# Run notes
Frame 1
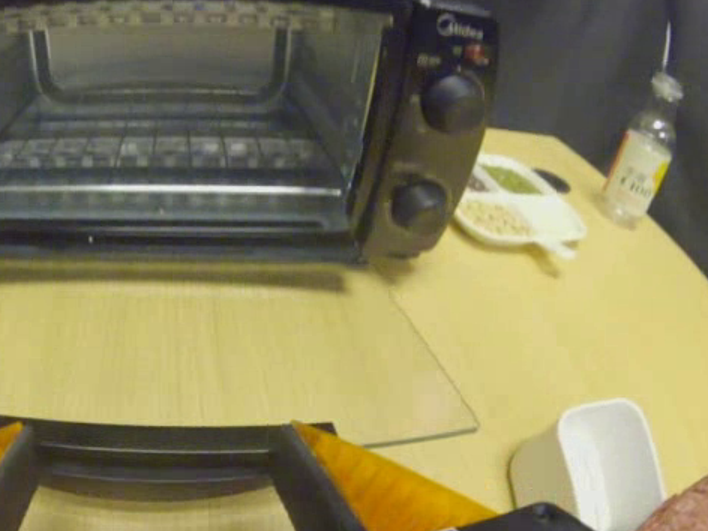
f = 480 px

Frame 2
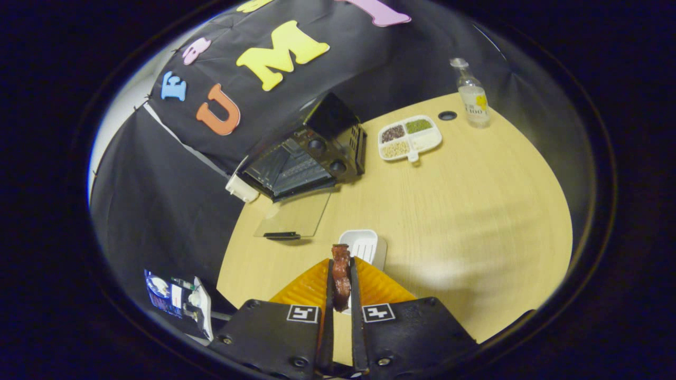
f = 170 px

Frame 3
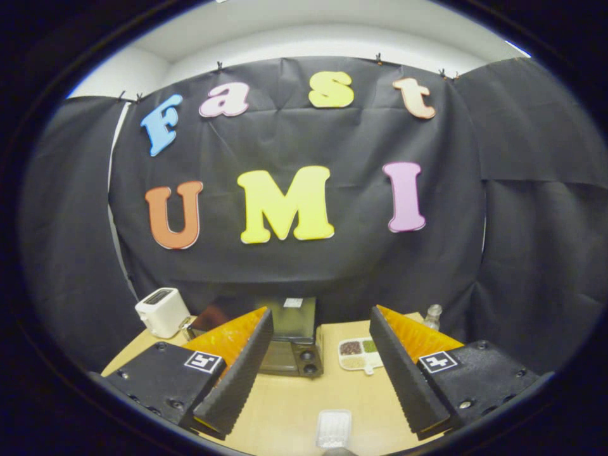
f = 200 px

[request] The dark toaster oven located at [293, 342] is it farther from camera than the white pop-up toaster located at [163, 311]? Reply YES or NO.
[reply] NO
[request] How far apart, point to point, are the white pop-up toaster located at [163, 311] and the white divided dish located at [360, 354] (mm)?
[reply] 685
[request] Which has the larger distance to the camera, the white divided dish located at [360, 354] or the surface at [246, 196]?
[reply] surface at [246, 196]
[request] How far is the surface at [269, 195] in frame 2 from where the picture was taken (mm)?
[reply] 535
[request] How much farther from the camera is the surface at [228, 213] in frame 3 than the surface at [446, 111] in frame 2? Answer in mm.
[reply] 372
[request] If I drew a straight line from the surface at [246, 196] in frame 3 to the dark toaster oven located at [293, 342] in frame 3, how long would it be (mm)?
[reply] 594
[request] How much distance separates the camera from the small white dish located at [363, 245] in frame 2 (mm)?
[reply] 267
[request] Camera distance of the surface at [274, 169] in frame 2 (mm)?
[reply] 577
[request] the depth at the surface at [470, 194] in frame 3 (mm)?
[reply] 679
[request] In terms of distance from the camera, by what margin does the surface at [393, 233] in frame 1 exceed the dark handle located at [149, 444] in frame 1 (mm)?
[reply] 166
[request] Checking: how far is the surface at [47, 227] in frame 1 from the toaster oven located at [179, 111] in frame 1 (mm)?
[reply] 189
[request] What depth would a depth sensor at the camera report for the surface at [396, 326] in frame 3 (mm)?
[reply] 105
